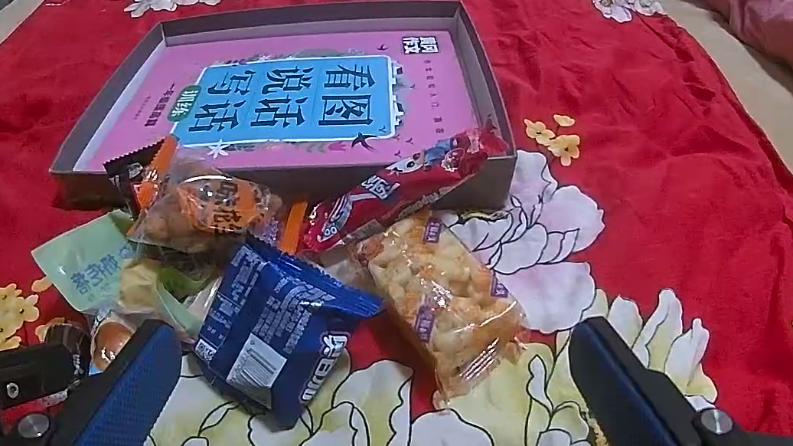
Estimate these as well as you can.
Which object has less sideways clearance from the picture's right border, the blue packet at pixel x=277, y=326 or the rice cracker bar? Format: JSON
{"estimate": "the rice cracker bar"}
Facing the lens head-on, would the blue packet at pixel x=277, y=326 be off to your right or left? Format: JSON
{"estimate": "right"}
